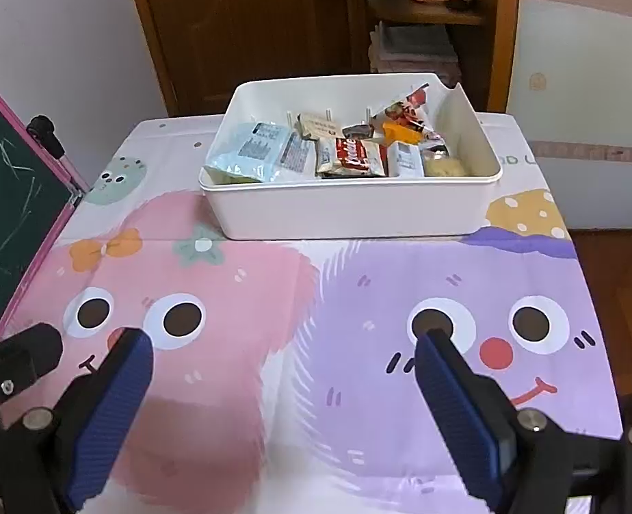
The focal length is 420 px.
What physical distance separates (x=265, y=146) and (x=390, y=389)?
297 mm

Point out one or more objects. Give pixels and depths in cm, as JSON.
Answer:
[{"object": "white plastic bin", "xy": [349, 216], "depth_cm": 42.7}, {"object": "red-and-white bar", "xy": [349, 155], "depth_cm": 45.3}, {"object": "pale blue bag", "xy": [248, 155], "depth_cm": 44.0}]

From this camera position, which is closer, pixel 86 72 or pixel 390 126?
pixel 390 126

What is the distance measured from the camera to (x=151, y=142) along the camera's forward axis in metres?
0.64

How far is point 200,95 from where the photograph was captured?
172.4cm

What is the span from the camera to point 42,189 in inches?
27.25

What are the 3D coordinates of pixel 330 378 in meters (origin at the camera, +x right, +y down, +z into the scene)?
(0.014, 0.106, 0.352)

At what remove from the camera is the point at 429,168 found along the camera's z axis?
1.532 ft

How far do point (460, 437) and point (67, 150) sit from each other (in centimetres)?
135.9

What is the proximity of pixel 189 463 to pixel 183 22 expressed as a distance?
1.67m

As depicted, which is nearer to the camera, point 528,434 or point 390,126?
point 528,434

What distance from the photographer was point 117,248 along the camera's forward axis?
481mm

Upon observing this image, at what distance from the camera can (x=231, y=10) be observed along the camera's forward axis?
1.41 meters

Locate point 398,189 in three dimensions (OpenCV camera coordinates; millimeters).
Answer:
(80, -64, 393)

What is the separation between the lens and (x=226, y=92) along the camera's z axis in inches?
67.02

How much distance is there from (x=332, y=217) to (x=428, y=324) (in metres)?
0.15

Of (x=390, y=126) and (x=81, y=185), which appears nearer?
(x=390, y=126)

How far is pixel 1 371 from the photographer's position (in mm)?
100
